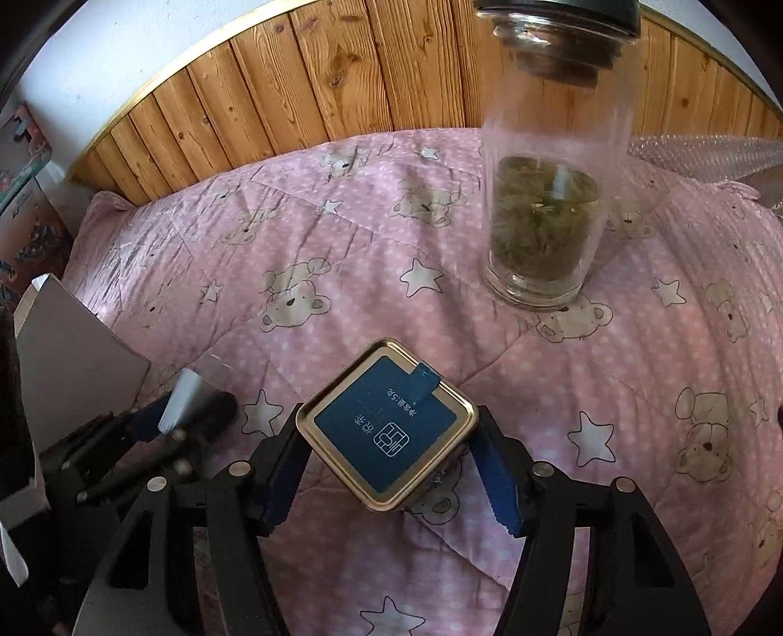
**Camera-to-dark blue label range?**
approximately 0.093 m

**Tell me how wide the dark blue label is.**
approximately 0.040 m

